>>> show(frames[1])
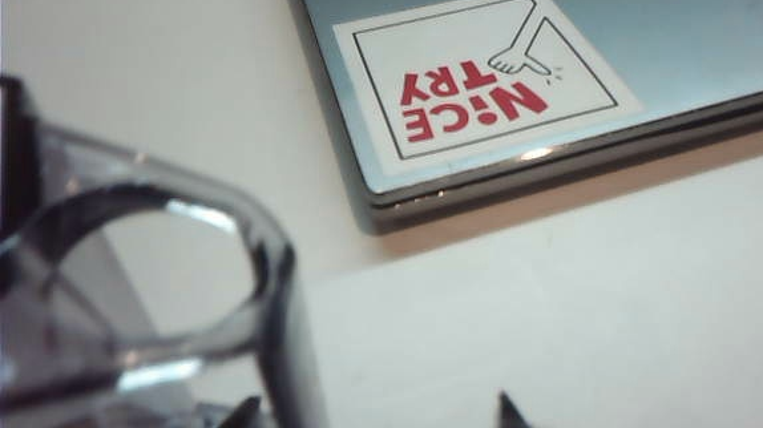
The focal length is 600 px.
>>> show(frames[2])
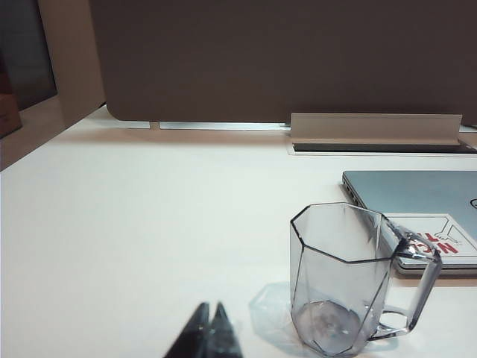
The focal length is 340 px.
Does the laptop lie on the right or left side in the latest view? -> Right
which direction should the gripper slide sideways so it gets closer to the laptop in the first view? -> Right
